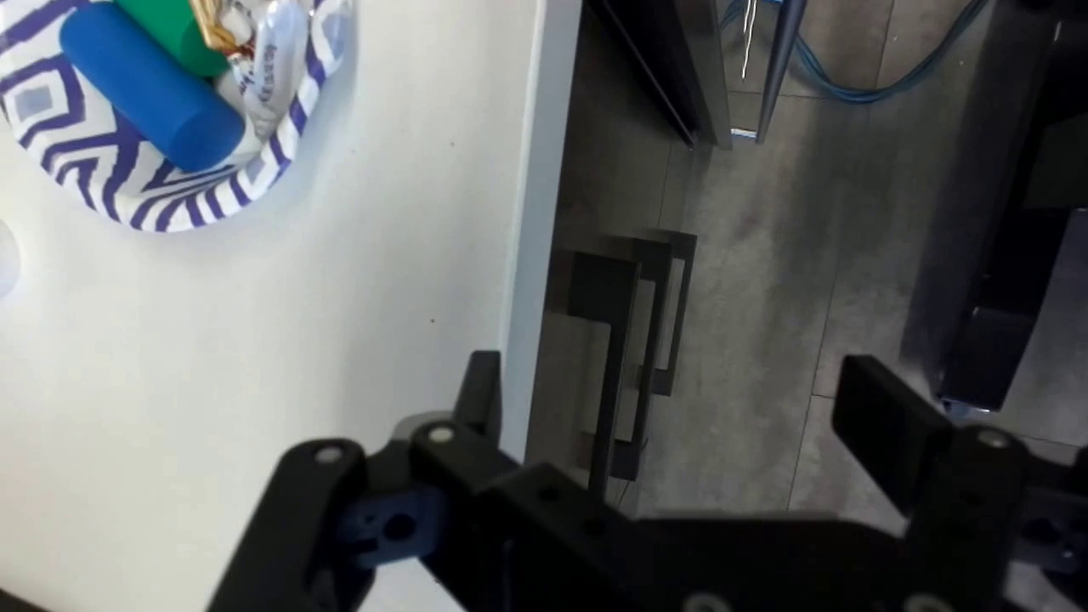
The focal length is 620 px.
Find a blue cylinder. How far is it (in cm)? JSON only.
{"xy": [190, 124], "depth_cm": 21.7}
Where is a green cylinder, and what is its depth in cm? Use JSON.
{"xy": [209, 65], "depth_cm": 22.5}
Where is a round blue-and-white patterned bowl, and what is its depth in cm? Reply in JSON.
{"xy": [85, 143], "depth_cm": 22.9}
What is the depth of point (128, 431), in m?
0.284
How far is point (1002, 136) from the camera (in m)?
0.902
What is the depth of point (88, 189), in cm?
22.0
